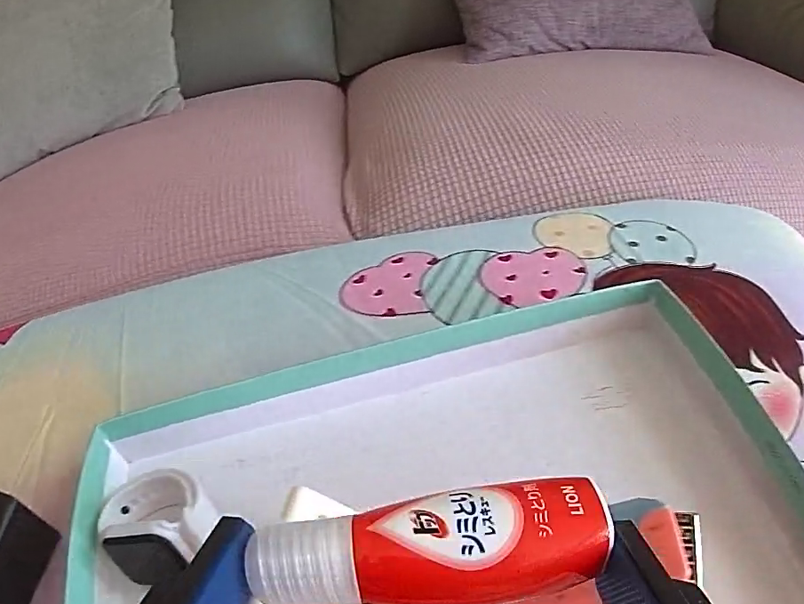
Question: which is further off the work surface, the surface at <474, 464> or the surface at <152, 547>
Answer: the surface at <152, 547>

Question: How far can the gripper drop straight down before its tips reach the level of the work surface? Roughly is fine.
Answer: approx. 8 cm

